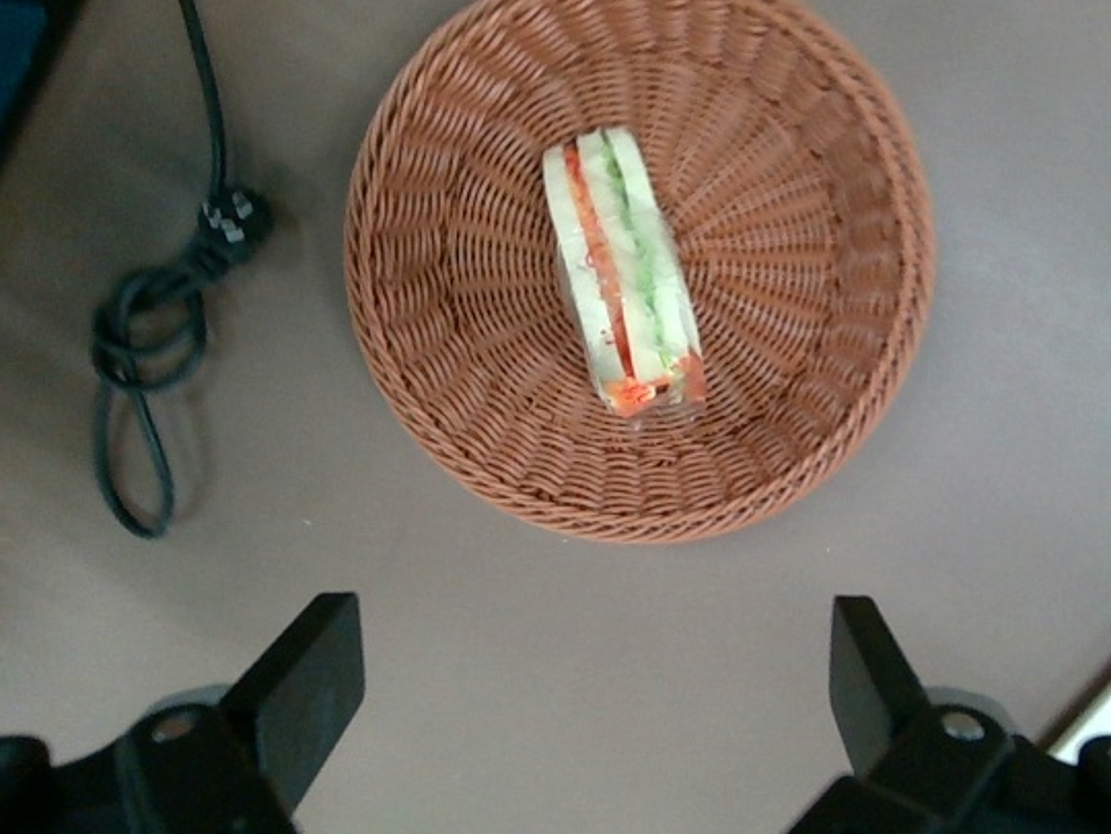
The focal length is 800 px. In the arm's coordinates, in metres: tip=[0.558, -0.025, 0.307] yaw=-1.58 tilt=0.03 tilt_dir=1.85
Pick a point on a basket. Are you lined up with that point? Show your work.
Basket: at (801, 217)
Going straight down, the gripper lands at: (644, 400)
Error right in the image ≈ 0.081 m
Error up in the image ≈ 0.075 m
Image right, in the arm's axes = (cos(yaw), sin(yaw)) = (cos(-1.58), sin(-1.58)) = (-0.009, -1.000)
Image up, in the arm's axes = (-sin(yaw), cos(yaw)) = (1.000, -0.009)
Move = error right * image right + error up * image up = 0.081 * (-0.009, -1.000) + 0.075 * (1.000, -0.009) = (0.074, -0.082) m
New position = tip + move = (0.558, -0.025) + (0.074, -0.082) = (0.632, -0.107) m
Distance to move = sqrt(0.074^2 + (-0.082)^2) = 0.110 m
Lined up (within 0.02 m)? 0.110 >= 0.02, so no
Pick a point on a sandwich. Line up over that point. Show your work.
Sandwich: at (626, 279)
Going straight down, the gripper lands at: (644, 400)
Error right in the image ≈ -0.007 m
Error up in the image ≈ 0.050 m
Image right, in the arm's axes = (cos(yaw), sin(yaw)) = (cos(-1.58), sin(-1.58)) = (-0.009, -1.000)
Image up, in the arm's axes = (-sin(yaw), cos(yaw)) = (1.000, -0.009)
Move = error right * image right + error up * image up = -0.007 * (-0.009, -1.000) + 0.050 * (1.000, -0.009) = (0.050, 0.007) m
New position = tip + move = (0.558, -0.025) + (0.050, 0.007) = (0.608, -0.018) m
Distance to move = sqrt(0.050^2 + 0.007^2) = 0.050 m
Lined up before the move (within 0.02 m)? 0.050 >= 0.02, so no
